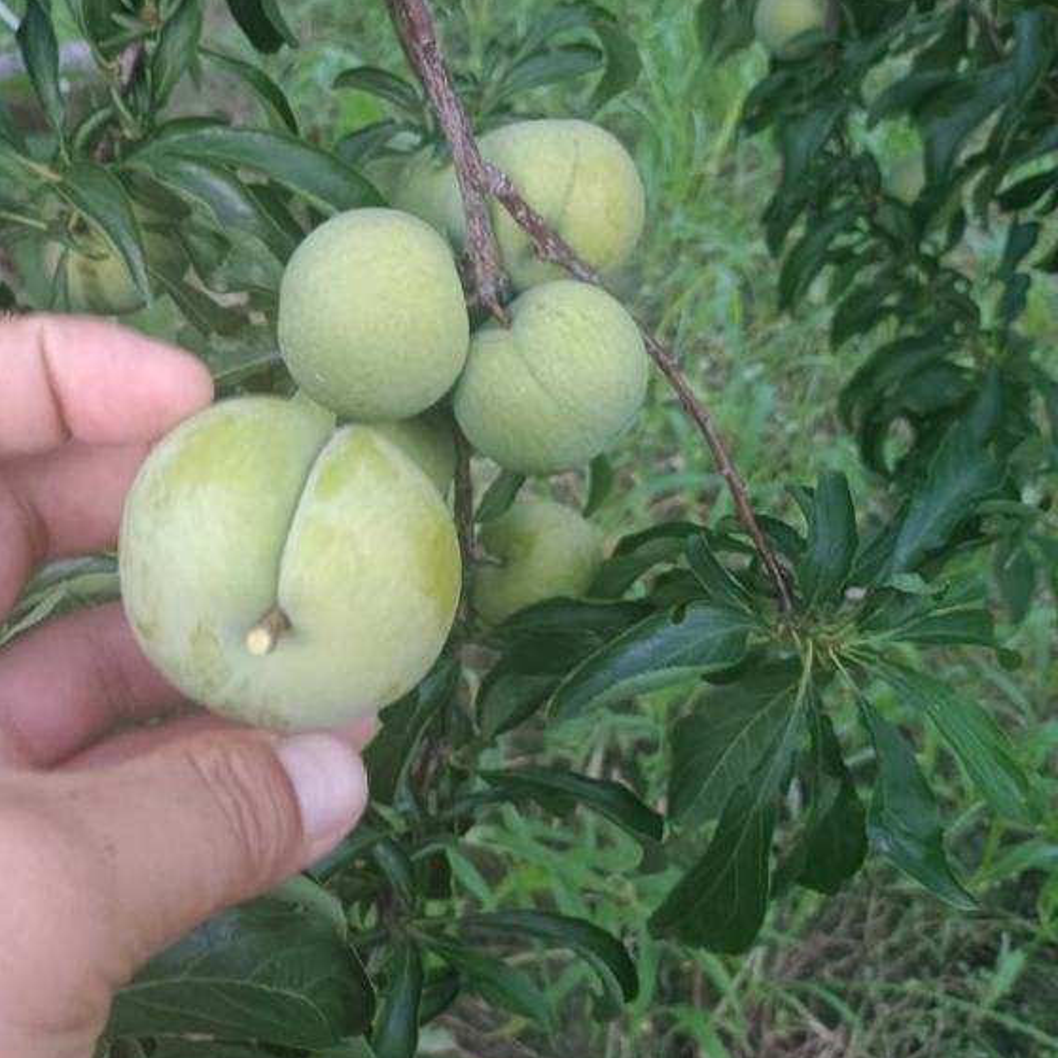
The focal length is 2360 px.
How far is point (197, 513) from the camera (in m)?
0.36
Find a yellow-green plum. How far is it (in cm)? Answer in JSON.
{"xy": [286, 563], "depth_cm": 35.5}
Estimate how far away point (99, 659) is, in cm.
43.9
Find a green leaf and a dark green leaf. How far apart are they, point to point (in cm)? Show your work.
Green leaf: at (740, 829), depth ≈ 43.1 cm
Dark green leaf: at (250, 983), depth ≈ 42.2 cm
Difference in the image plane ≈ 9.3 cm
Depth difference = 43.1 - 42.2 = 0.9 cm
Straight-line distance = √(difference in the image plane² + depth difference²) = √(9.3² + 0.9²) = 9.3 cm
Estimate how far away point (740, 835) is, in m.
0.43
